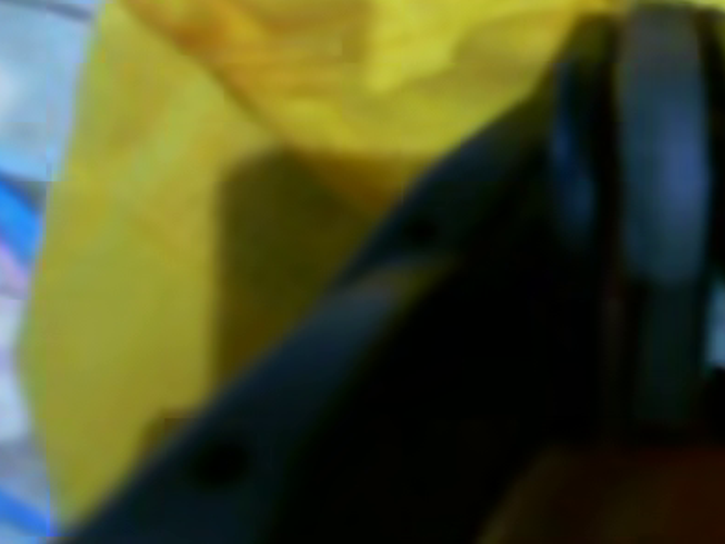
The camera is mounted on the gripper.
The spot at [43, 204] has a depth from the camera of 13.8 centimeters.
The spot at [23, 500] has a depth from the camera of 13.9 centimeters.
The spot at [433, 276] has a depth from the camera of 8.2 centimeters.
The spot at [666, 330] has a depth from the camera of 9.3 centimeters.
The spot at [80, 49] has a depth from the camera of 13.8 centimeters.
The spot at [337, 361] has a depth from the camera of 7.5 centimeters.
